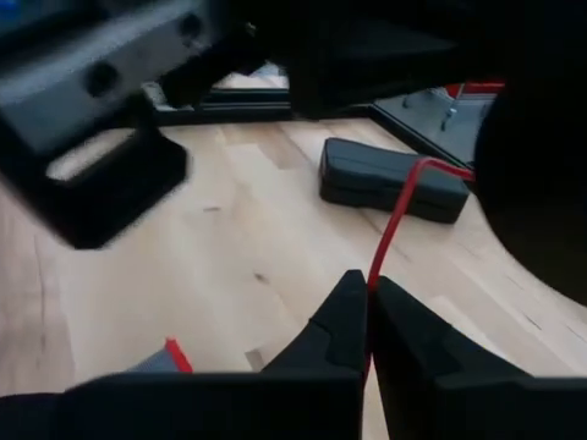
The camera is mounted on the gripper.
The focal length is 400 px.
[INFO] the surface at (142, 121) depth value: 0.091 m
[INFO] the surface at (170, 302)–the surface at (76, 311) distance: 0.056 m
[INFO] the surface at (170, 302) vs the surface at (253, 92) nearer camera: The surface at (170, 302)
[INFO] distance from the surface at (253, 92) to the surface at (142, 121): 0.515 m
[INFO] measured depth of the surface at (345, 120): 0.610 m
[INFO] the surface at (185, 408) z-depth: 0.036 m
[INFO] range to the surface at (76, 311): 0.264 m
